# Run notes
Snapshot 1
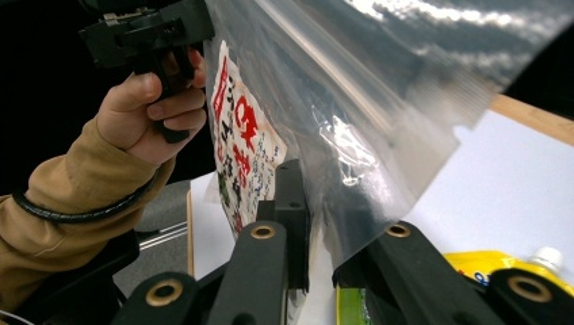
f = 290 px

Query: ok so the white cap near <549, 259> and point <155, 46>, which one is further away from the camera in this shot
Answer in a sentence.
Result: In this photo, of the white cap near <549, 259> and point <155, 46>, the more distant one is the white cap near <549, 259>.
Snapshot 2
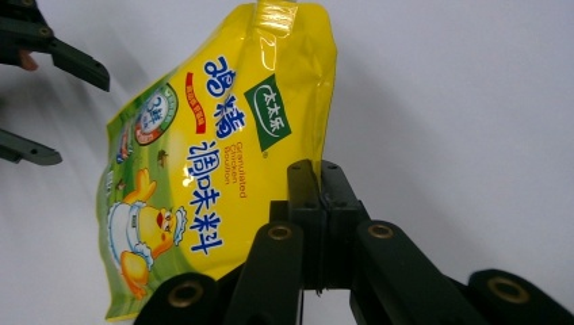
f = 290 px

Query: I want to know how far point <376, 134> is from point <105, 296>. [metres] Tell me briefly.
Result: Point <376, 134> and point <105, 296> are 0.219 m apart.
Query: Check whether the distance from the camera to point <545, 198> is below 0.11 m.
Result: No.
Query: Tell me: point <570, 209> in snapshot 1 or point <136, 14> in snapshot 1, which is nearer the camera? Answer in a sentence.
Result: When point <570, 209> in snapshot 1 and point <136, 14> in snapshot 1 are compared by distance to the camera, the closer is point <136, 14> in snapshot 1.
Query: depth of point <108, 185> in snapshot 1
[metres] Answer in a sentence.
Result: From where the picture was taken, point <108, 185> in snapshot 1 is about 0.269 m away.
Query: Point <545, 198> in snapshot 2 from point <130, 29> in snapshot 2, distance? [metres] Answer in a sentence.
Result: A string stretched from point <545, 198> in snapshot 2 to point <130, 29> in snapshot 2 would measure 0.340 m.
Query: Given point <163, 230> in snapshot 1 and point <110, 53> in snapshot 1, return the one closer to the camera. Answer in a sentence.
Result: Comparing point <163, 230> in snapshot 1 and point <110, 53> in snapshot 1, the smaller distance from the camera belongs to point <110, 53> in snapshot 1.
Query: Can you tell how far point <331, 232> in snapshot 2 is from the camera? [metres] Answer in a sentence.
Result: Seen from the camera, point <331, 232> in snapshot 2 lies at a depth of 0.081 m.
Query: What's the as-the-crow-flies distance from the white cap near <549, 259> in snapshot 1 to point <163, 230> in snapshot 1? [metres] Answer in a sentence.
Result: From the white cap near <549, 259> in snapshot 1 to point <163, 230> in snapshot 1 it is 1.512 m.
